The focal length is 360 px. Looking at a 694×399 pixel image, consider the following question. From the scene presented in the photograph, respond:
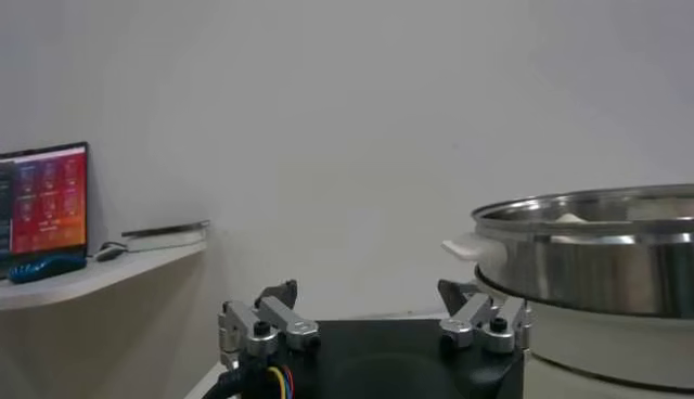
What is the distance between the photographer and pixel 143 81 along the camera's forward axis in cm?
70.7

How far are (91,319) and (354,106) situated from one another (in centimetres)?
69.5

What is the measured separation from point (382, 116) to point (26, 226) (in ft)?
2.426

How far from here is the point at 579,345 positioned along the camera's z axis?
0.952ft

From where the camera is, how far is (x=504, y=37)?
0.653 meters

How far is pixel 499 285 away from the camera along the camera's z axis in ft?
1.142

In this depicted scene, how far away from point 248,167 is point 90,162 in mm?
334

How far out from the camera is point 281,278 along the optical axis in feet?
2.312

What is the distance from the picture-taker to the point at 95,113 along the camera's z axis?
0.718 metres

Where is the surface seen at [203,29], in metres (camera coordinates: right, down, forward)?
(-0.280, -0.342, 0.692)

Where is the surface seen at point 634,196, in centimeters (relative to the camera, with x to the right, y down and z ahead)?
(37.3, -1.1, 45.9)

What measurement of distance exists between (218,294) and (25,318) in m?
0.429

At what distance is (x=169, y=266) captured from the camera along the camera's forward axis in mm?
719

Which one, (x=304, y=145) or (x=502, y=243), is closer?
(x=502, y=243)

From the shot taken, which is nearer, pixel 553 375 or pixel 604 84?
pixel 553 375

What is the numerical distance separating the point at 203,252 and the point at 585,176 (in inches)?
29.35

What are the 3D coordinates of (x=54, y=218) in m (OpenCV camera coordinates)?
(-0.584, 0.026, 0.707)

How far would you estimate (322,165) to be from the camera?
688mm

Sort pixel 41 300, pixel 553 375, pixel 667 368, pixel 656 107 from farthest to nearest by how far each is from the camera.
pixel 656 107
pixel 41 300
pixel 553 375
pixel 667 368

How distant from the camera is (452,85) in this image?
0.664 metres

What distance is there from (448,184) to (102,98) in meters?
0.708

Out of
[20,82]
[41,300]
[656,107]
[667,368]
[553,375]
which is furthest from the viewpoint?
[20,82]

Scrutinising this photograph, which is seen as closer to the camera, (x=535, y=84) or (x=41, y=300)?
(x=41, y=300)
